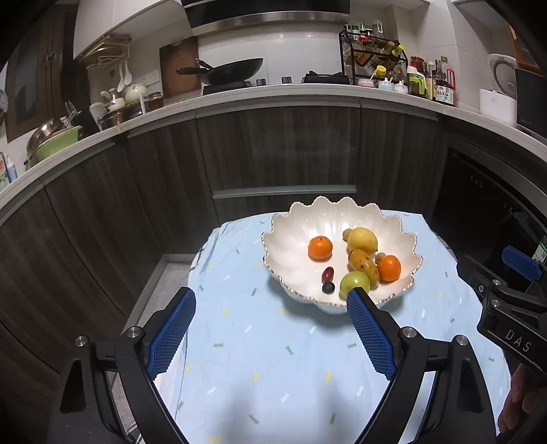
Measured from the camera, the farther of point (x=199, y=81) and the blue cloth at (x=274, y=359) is point (x=199, y=81).
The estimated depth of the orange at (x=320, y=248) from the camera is 14.8 in.
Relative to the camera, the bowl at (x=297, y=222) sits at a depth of 17.2 in.
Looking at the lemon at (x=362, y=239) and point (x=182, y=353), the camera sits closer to point (x=182, y=353).
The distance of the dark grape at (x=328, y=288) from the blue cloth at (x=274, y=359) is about 5.6 in.
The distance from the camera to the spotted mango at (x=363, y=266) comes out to 12.3 in.
